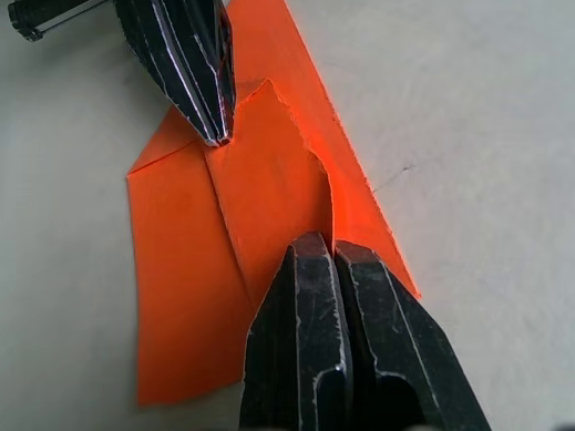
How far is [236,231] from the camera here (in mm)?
118

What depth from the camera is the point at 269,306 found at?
73 millimetres

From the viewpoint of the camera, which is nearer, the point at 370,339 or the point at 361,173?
the point at 370,339

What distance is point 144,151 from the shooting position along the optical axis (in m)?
0.151

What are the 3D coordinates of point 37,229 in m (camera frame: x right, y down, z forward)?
(-0.089, 0.005, 0.155)

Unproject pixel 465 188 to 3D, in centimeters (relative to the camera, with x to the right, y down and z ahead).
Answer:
(4.6, -0.7, 10.9)

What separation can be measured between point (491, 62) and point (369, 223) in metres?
0.060

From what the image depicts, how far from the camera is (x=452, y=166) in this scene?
0.113 m

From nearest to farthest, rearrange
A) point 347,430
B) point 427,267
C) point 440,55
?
point 347,430, point 427,267, point 440,55

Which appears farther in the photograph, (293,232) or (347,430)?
(293,232)

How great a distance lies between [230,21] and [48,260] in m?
0.108

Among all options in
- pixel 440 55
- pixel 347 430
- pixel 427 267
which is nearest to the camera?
pixel 347 430

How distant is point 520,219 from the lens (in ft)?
0.335

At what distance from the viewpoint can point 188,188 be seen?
0.136 metres

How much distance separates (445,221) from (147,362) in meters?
0.086

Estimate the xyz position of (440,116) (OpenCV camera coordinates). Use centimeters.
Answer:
(4.3, -2.8, 12.0)

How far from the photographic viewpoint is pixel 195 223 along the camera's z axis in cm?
12.7

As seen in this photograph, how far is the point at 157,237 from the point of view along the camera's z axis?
0.433ft

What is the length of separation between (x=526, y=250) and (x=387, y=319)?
5.1cm

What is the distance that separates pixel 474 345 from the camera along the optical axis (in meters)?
0.095

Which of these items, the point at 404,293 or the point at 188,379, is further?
the point at 188,379

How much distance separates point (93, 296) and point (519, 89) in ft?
0.453
